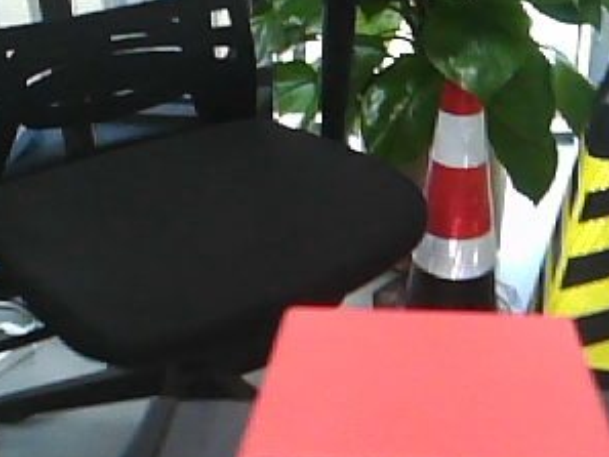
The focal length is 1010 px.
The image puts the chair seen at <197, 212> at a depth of 1.32 m.
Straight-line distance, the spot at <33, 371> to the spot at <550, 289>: 0.89 m.
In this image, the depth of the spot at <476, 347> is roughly 0.10 m.
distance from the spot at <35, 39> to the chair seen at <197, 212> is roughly 0.34 m
